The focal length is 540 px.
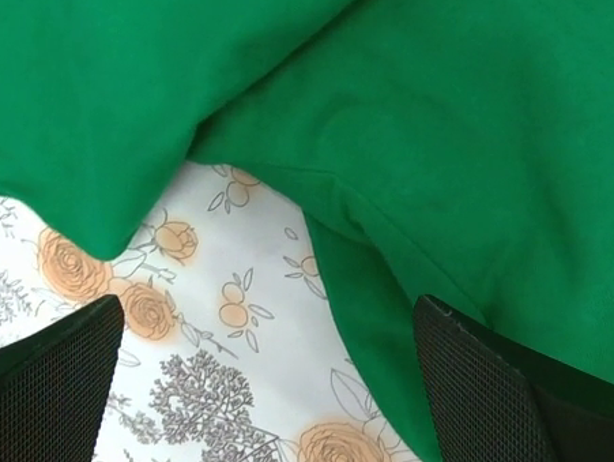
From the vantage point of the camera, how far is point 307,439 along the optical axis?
0.228 meters

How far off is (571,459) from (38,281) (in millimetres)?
236

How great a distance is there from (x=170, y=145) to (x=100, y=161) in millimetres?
31

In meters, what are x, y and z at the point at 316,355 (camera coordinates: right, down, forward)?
(0.004, 0.049, 0.214)

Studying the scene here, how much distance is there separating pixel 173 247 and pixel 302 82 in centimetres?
8.7

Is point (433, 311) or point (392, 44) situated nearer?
point (433, 311)

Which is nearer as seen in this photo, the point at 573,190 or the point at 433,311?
the point at 433,311

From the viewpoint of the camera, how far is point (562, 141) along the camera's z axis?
0.521 feet

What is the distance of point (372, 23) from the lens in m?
0.166

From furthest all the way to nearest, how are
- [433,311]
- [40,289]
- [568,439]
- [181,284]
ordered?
[40,289] → [181,284] → [433,311] → [568,439]

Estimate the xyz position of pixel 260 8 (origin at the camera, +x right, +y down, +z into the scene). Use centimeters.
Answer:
(-1.4, -6.5, 15.6)

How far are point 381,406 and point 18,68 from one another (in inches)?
7.59

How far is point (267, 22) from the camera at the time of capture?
0.158m

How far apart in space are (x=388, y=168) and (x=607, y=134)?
6.2 cm

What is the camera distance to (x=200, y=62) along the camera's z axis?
167mm

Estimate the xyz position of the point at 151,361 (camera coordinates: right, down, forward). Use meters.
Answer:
(-0.071, 0.060, 0.239)

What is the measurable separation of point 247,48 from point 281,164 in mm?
41

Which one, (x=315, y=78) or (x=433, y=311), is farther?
(x=315, y=78)

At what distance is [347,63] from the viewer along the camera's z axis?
0.173 m

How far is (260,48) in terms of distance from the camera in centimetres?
16.3

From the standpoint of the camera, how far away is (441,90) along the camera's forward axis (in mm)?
168

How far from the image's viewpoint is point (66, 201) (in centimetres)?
21.8

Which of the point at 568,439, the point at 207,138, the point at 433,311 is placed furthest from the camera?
the point at 207,138
